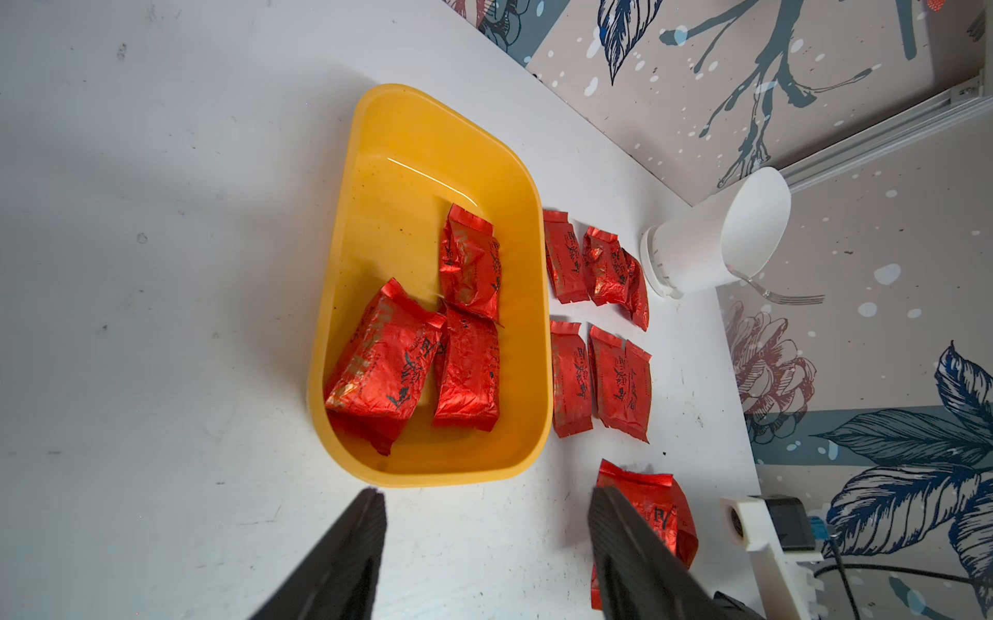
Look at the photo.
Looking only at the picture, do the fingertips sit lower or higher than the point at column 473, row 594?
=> higher
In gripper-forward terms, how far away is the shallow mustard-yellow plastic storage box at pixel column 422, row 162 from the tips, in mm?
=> 260 mm
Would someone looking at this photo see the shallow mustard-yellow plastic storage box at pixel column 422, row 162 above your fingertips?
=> yes
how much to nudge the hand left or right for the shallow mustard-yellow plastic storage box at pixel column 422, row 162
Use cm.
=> left by 6.0 cm
